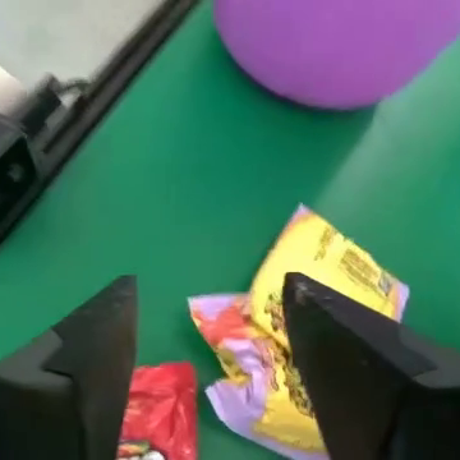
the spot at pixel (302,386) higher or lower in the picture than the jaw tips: lower
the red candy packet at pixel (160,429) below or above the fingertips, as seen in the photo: below
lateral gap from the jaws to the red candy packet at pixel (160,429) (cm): left: 1.4
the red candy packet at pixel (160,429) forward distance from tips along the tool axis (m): 0.040
